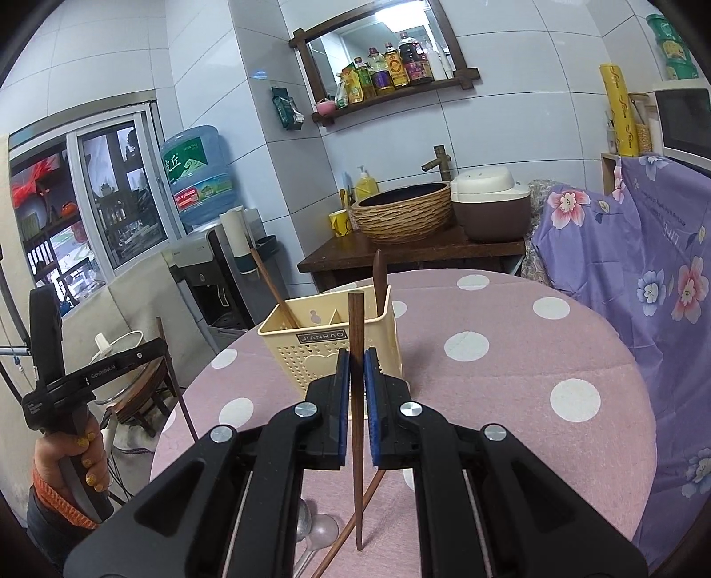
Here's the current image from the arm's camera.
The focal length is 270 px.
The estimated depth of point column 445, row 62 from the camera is 75.3cm.
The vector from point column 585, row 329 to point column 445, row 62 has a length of 103.9cm.
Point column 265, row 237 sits 105.4cm from the camera.
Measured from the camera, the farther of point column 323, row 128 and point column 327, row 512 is point column 323, row 128.
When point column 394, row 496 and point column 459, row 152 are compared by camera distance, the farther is point column 459, row 152.
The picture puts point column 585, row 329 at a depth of 30.9cm.
